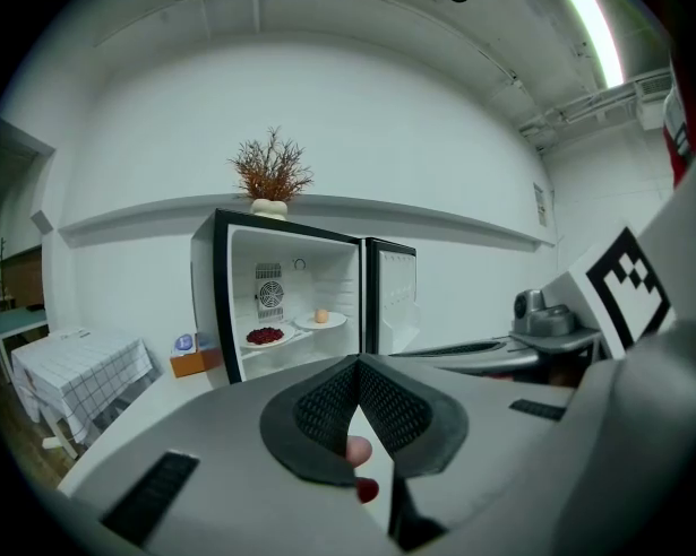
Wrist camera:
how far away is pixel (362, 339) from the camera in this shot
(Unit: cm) approx. 56.2cm
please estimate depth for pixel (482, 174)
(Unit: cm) approx. 100.7cm
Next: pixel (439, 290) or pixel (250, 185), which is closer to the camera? pixel (250, 185)
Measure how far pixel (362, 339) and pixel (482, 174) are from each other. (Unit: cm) approx. 152.0cm
